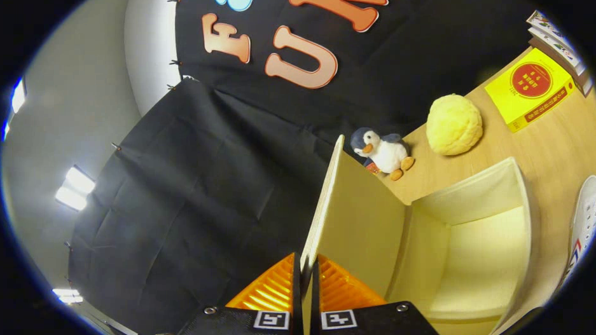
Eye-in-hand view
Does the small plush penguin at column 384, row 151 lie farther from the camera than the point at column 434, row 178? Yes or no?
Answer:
yes
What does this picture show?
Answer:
A gripper with orange fingers is at the raised lid of an open cream box on a wooden surface, with a plush penguin, a fluffy yellow ball and a yellow package nearby and a black cloth behind.
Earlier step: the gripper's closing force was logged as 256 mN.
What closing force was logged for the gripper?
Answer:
256 mN
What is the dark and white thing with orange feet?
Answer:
It is a small plush penguin.
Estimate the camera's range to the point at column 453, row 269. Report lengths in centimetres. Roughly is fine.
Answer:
roughly 26 centimetres
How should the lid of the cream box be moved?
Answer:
Hold it by its edge and swing it slowly so the box doesn't tip or slide.
